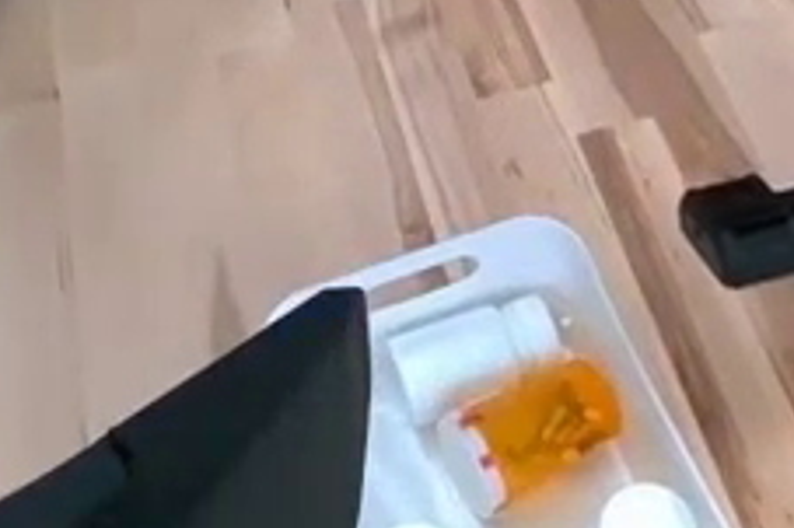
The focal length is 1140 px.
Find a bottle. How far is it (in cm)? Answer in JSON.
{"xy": [533, 428], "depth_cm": 49.1}
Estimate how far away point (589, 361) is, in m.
0.525
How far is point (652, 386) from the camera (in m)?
0.523
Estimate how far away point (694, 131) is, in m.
0.619
